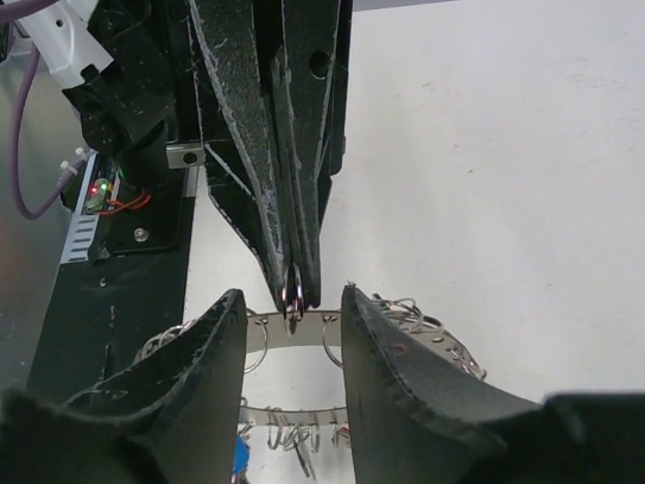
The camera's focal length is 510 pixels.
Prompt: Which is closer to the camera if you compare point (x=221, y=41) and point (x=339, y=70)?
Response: point (x=221, y=41)

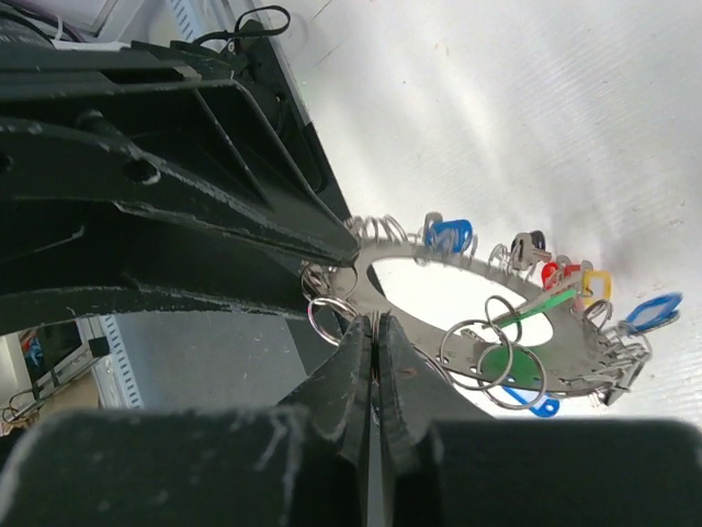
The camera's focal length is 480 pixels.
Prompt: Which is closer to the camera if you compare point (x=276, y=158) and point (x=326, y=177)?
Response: point (x=276, y=158)

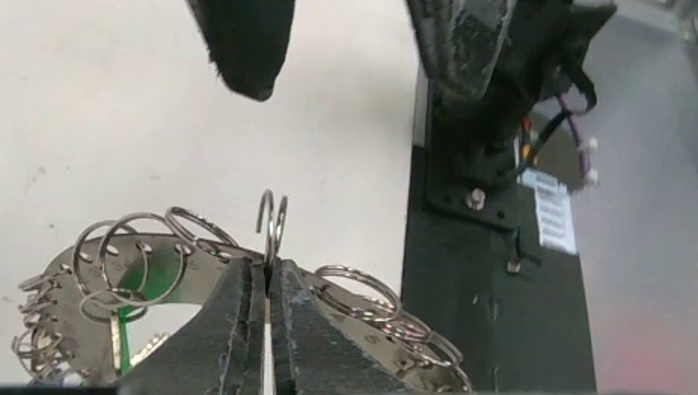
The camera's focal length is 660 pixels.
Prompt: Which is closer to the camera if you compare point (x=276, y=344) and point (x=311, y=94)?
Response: point (x=276, y=344)

